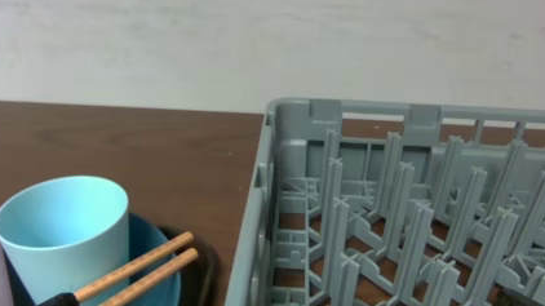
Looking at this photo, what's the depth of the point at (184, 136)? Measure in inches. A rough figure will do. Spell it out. twenty-one inches
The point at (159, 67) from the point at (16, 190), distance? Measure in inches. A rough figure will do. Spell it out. ten inches
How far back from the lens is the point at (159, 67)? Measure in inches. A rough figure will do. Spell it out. twenty-three inches
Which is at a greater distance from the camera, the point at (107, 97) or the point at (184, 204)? the point at (107, 97)
